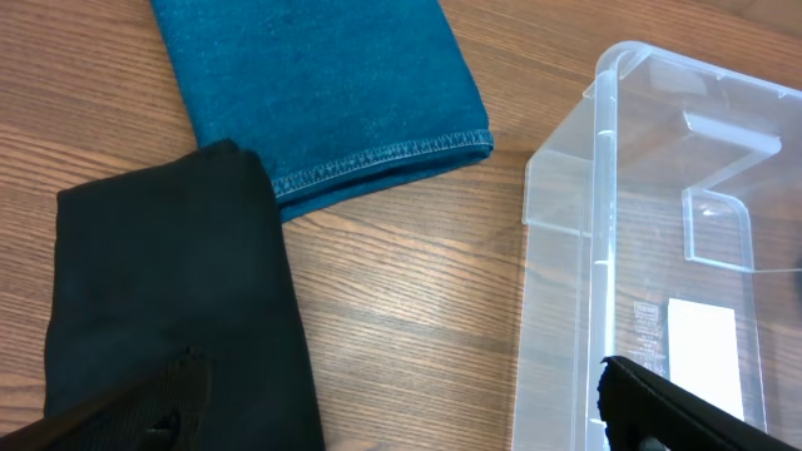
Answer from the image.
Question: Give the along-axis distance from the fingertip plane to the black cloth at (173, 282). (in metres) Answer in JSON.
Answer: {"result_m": 0.135}

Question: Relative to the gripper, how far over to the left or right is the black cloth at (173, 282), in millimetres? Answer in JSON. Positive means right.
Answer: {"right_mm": -139}

